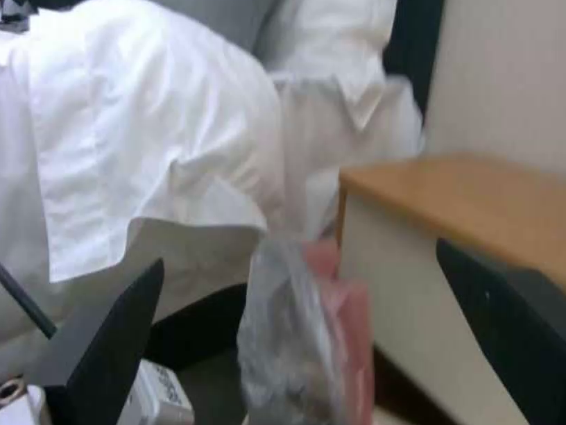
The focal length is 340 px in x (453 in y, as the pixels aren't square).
In this image, the depth of the spot at pixel x=143, y=114 is roughly 34 cm.
Measured in 3D, the distance from the table at x=496, y=202 to the spot at pixel x=445, y=317 is 13 cm.
The camera sees the table at x=496, y=202 at a depth of 41 cm.
The spot at pixel x=487, y=12 has a depth from the camera of 63 cm.
The 3D distance between the spot at pixel x=481, y=375 and the spot at pixel x=487, y=12 comes to 52 cm.
The camera depth at the spot at pixel x=152, y=386 is 19 cm.
